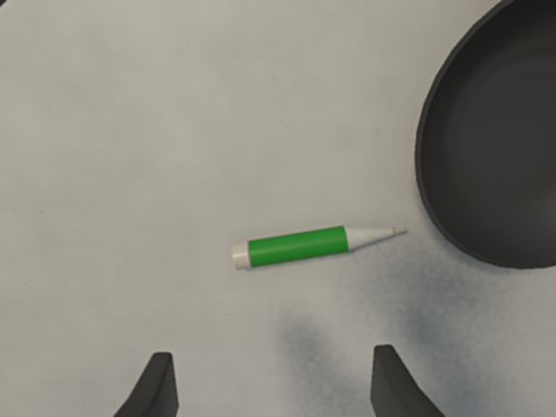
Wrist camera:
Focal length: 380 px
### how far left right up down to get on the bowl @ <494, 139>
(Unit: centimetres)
13.0 right, 6.1 up

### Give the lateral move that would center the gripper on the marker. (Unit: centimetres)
2.0 right

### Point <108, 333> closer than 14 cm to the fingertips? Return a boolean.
false

